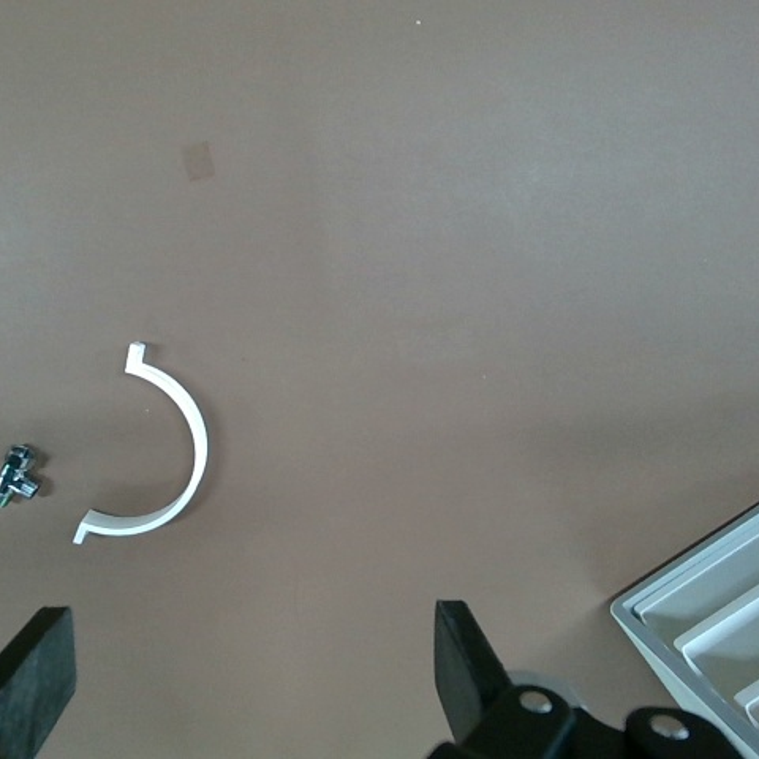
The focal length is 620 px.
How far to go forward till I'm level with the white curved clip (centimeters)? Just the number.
39.2
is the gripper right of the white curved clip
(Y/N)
Y.
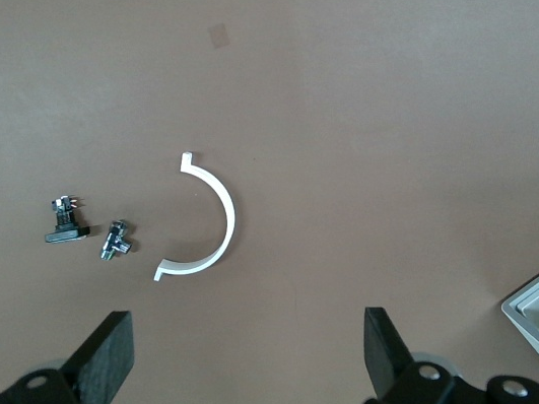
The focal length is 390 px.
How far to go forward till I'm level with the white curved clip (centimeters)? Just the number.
40.0
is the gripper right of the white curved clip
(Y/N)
Y.
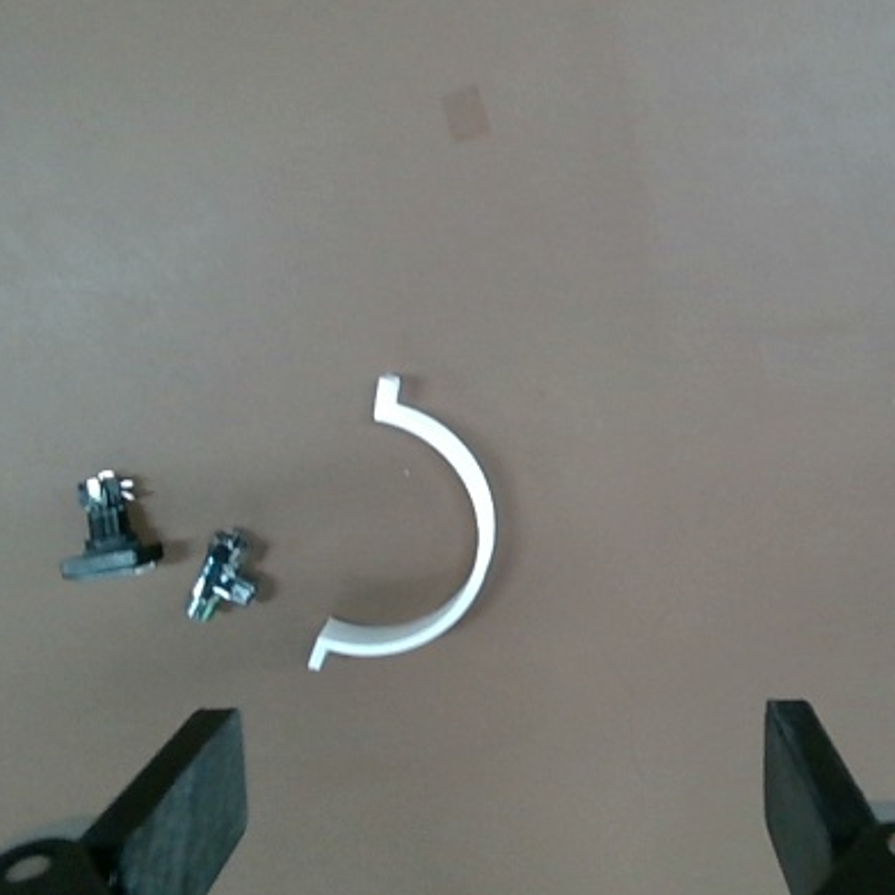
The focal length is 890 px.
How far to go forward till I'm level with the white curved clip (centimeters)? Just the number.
38.9
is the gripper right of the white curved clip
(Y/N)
Y.
